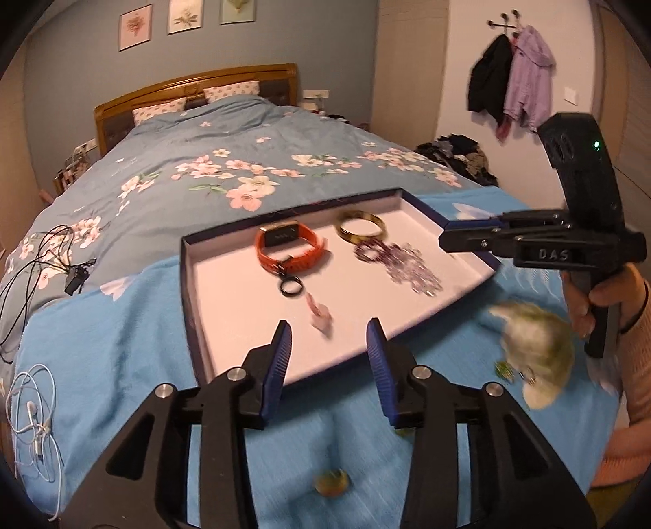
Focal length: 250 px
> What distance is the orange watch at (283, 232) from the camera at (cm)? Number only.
26.8
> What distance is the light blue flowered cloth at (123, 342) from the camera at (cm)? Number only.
16.0
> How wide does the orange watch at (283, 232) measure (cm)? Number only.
6.5
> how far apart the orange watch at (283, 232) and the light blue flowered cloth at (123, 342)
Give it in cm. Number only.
20.3
